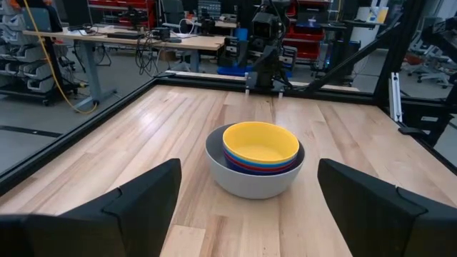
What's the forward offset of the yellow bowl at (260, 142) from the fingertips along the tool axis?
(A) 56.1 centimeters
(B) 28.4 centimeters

(B) 28.4 centimeters

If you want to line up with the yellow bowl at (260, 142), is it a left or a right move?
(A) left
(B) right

(B) right

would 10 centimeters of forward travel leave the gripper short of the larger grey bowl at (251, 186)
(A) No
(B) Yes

(B) Yes

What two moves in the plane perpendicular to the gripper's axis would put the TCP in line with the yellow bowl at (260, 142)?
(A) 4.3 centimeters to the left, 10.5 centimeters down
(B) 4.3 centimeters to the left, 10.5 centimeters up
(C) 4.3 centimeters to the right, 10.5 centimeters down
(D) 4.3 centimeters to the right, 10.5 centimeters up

(C) 4.3 centimeters to the right, 10.5 centimeters down

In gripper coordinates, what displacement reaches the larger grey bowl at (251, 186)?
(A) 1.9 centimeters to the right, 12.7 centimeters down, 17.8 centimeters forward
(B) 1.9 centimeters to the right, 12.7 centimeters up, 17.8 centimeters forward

(A) 1.9 centimeters to the right, 12.7 centimeters down, 17.8 centimeters forward

